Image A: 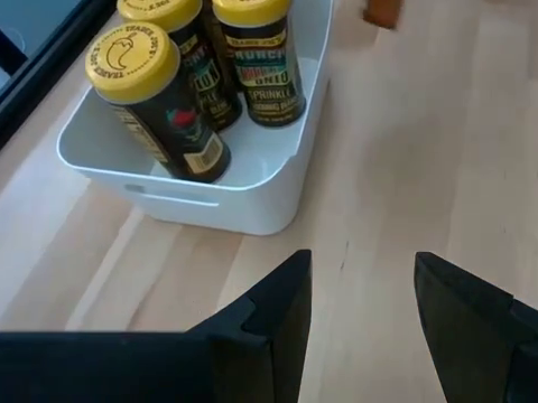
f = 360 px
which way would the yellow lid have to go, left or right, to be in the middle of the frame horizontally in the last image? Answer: right
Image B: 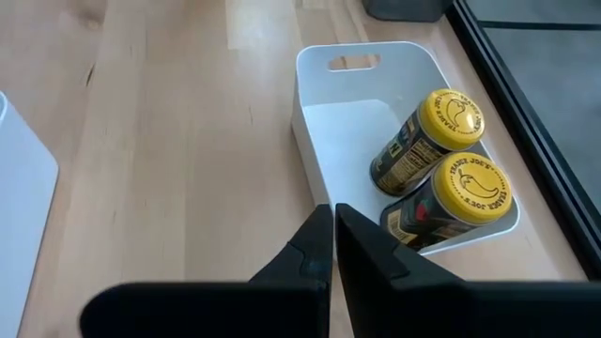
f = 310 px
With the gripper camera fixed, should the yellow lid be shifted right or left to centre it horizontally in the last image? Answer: left
